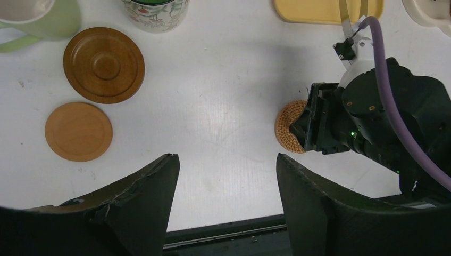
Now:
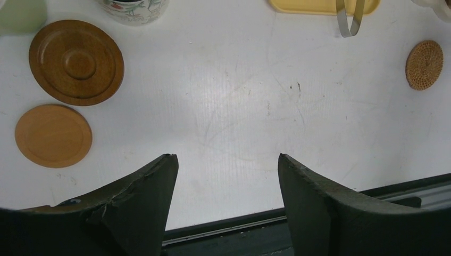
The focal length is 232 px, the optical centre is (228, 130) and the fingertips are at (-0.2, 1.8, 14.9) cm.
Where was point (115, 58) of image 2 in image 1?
[137, 61]
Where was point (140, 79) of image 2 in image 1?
[158, 81]
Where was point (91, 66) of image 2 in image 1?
[115, 68]
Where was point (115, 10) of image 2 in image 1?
[141, 14]
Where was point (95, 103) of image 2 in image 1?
[118, 101]
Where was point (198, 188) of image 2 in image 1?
[210, 188]
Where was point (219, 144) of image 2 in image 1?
[231, 144]
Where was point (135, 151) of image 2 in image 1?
[151, 148]
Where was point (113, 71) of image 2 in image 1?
[134, 73]
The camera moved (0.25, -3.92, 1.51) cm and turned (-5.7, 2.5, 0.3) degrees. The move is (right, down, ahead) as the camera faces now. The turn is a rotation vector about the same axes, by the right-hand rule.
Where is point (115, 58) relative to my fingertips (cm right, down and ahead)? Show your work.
In image 1: (137, 61)
Lens distortion: small
Corrected for the turn = (137, 61) rotated by (5.7, -2.5, -0.3) degrees = (121, 34)
Disparity in y = 34 − 58 = -24 px
Pixels from centre = 34 − 130 = -96 px
Depth = (focal length × move down − pixels from centre × move ahead) / disparity = (232 × (-3.92) − (-96) × 1.51) / (-24) = (-909.44 − (-144.96)) / (-24) = -764.48 / (-24) = 31.9 cm
Right of the camera ≈ -15.8 cm
Down from the camera ≈ -9.9 cm
Offset = (right, down, depth) − fingertips = (-15.8, -9.9, 31.9) − (-0.2, 1.8, 14.9) = (-15.6, -11.7, 17.0) cm
Is that point where the fingertips would close? no
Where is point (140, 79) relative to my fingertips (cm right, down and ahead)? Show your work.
In image 1: (158, 81)
Lens distortion: small
Corrected for the turn = (158, 81) rotated by (5.7, -2.5, -0.3) degrees = (144, 56)
Disparity in y = 56 − 79 = -23 px
Pixels from centre = 56 − 130 = -74 px
Depth = (focal length × move down − pixels from centre × move ahead) / disparity = (232 × (-3.92) − (-74) × 1.51) / (-23) = (-909.44 − (-111.74)) / (-23) = -797.7 / (-23) = 34.7 cm
Right of the camera ≈ -13.4 cm
Down from the camera ≈ -7.7 cm
Offset = (right, down, depth) − fingertips = (-13.4, -7.7, 34.7) − (-0.2, 1.8, 14.9) = (-13.2, -9.5, 19.8) cm
Is that point where the fingertips would close? no
